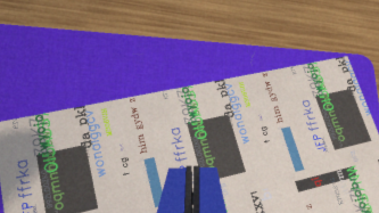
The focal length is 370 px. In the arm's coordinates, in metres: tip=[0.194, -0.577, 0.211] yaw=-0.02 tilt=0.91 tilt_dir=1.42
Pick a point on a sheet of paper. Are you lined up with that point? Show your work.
Sheet of paper: at (280, 195)
Going straight down, the gripper lands at: (171, 205)
Gap right in the picture ≈ 0.085 m
Gap up in the picture ≈ 0.008 m
Picture right, in the arm's axes = (cos(yaw), sin(yaw)) = (cos(-0.02), sin(-0.02)) = (1.000, -0.020)
Picture up, in the arm's axes = (-sin(yaw), cos(yaw)) = (0.020, 1.000)
Move = gap right · picture right + gap up · picture up = 0.085 · (1.000, -0.020) + 0.008 · (0.020, 1.000) = (0.085, 0.006) m
Target = tip + move = (0.194, -0.577) + (0.085, 0.006) = (0.279, -0.571) m
Length of the move = √(0.085² + 0.006²) = 0.085 m
Lined up (within 0.02 m)? 0.085 ≥ 0.02, so no
